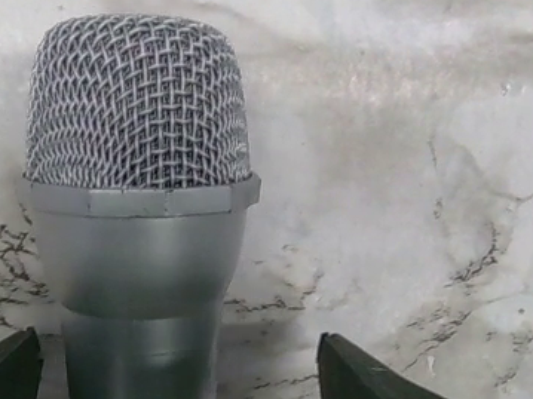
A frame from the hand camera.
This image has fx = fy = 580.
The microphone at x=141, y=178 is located 6.0 centimetres from the end effector's fingertips.
